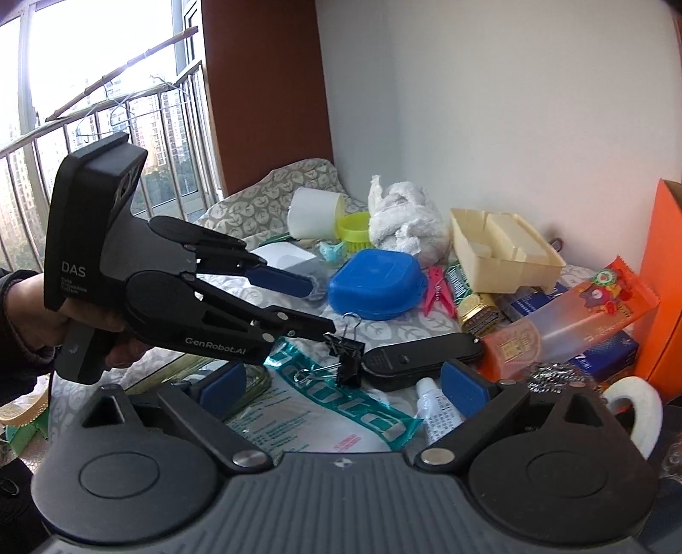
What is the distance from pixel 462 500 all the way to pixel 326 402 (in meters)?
0.114

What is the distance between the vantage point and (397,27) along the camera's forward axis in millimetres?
265

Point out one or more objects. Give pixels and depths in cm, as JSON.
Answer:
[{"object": "black clips", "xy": [348, 362], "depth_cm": 16.3}, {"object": "white tube", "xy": [437, 411], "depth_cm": 13.2}]

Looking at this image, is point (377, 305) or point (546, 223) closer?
point (377, 305)

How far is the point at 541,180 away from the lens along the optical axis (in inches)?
9.80

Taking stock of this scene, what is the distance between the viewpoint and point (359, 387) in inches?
6.25

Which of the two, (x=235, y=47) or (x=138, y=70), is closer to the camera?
(x=235, y=47)

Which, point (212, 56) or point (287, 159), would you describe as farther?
point (287, 159)

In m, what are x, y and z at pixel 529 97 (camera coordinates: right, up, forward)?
(0.177, 0.178, 0.216)

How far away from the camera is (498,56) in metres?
0.214

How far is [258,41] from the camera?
0.294m

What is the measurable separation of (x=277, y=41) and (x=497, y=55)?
27.1 cm

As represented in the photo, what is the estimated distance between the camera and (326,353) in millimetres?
186

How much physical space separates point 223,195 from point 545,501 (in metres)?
0.399

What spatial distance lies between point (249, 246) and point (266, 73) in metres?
0.224

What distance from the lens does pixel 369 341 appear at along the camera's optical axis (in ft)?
0.636

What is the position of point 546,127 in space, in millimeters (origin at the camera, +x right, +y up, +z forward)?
(191, 149, 220)

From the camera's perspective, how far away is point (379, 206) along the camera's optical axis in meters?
0.270
